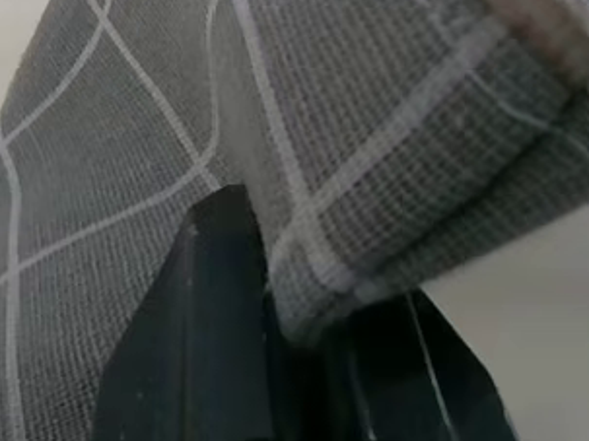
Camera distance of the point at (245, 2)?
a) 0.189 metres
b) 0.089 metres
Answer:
b
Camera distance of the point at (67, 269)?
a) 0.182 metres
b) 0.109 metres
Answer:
b
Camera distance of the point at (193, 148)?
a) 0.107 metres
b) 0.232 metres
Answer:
a
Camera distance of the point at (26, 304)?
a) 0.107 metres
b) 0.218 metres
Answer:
a
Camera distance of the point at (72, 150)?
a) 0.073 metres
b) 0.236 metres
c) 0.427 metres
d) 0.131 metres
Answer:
d
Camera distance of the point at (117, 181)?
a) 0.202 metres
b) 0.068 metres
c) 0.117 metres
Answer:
c
